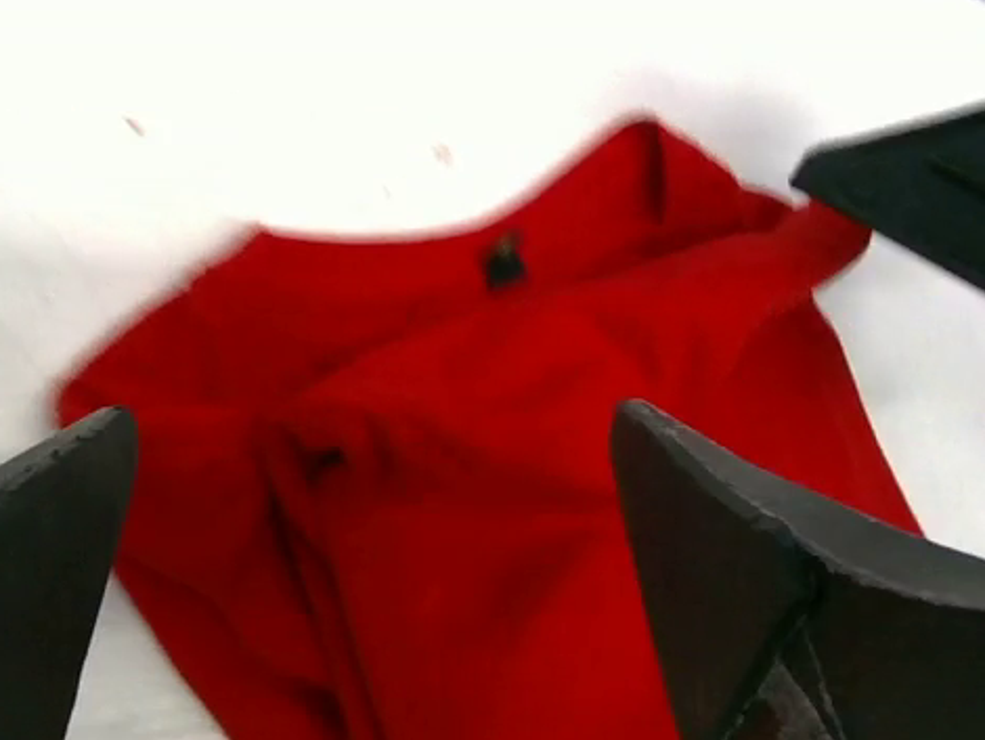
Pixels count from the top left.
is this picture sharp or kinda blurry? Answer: kinda blurry
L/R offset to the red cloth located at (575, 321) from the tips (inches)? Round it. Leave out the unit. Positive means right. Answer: +2
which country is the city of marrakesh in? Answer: morocco
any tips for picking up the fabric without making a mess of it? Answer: pinch it gently by an edge or raised fold and lift slowly so it doesn't bunch up.
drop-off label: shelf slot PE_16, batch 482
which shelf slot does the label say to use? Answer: PE_16
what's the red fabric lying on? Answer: it's lying on a white surface.
